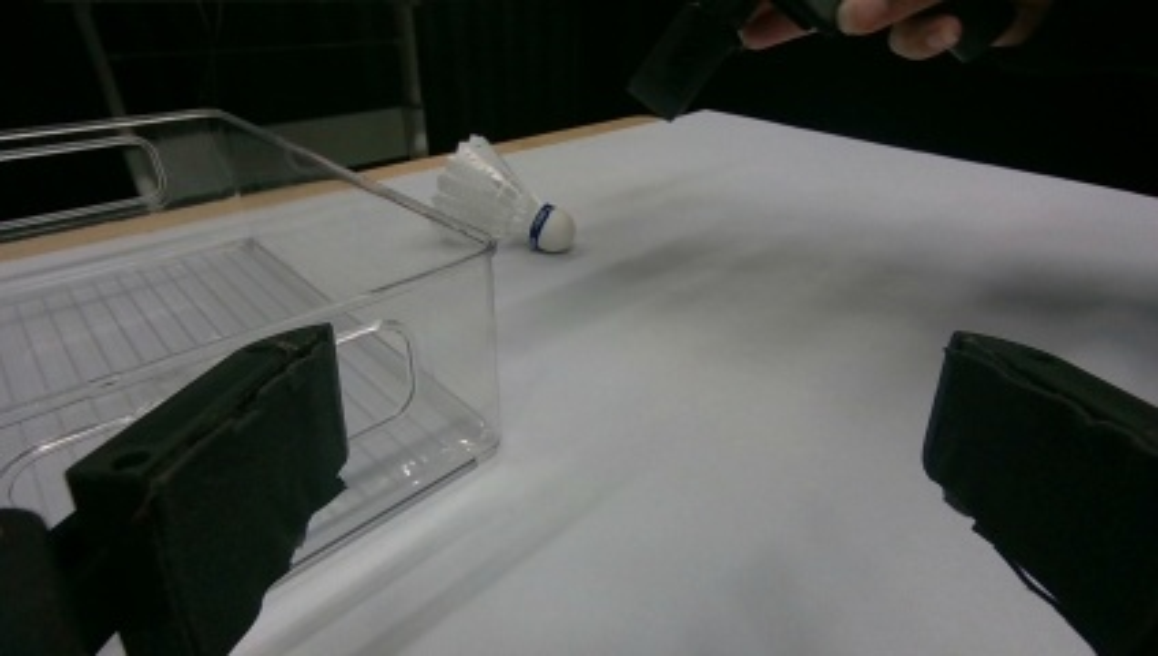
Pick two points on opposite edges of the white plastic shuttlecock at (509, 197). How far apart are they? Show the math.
Actual span ≈ 8.2 cm
Edge pixels: (447, 167), (574, 230)
Span in pixels = √((574 - 447)² + (230 - 167)²) = 142 px
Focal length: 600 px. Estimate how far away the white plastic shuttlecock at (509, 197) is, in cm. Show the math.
Depth = focal length · actual span / span in pixels = 600 · 8.2 / 142 = 34.6 cm
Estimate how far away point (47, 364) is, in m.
0.251
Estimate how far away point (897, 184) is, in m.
0.497
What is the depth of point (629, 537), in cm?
18.3
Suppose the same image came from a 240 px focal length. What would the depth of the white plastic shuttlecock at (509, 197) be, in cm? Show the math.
Depth = focal length · actual span / span in pixels = 240 · 8.2 / 142 = 13.9 cm
